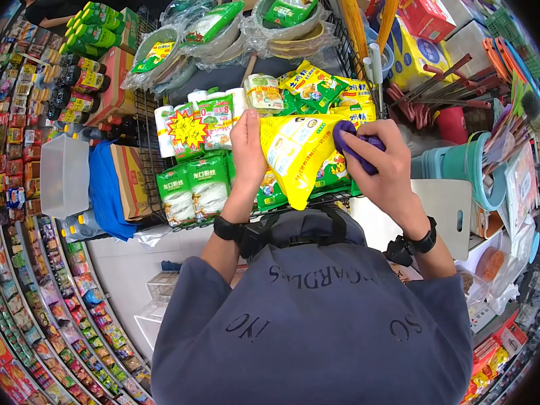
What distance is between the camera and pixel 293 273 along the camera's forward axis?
0.315m

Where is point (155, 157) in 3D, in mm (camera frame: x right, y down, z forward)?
(-502, -198, 795)

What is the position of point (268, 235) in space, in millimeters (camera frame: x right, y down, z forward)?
(-3, 72, 447)

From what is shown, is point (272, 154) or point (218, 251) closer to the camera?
point (272, 154)

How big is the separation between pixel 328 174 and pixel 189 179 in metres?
0.444

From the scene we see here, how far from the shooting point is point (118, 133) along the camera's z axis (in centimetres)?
66.5

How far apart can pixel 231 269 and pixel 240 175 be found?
0.191m

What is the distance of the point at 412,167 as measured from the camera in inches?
39.87

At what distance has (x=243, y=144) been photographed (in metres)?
0.309

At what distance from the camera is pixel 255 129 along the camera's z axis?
310 millimetres

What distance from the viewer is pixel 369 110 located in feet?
1.810

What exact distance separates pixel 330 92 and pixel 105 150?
800mm

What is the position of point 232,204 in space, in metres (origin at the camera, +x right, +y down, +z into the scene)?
(-0.062, 0.003, 0.342)

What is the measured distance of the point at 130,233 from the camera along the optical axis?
658mm

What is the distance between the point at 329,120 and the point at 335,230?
23.5 cm

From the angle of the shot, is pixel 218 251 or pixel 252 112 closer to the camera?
pixel 252 112

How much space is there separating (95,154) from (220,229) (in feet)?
2.211

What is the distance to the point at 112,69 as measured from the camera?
19.34 inches

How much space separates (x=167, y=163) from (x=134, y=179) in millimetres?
187

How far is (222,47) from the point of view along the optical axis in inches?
20.10

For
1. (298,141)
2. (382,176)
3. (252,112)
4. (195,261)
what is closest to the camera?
(382,176)

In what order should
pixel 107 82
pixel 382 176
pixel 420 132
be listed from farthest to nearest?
pixel 420 132 > pixel 107 82 > pixel 382 176

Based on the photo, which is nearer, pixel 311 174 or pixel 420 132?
pixel 311 174
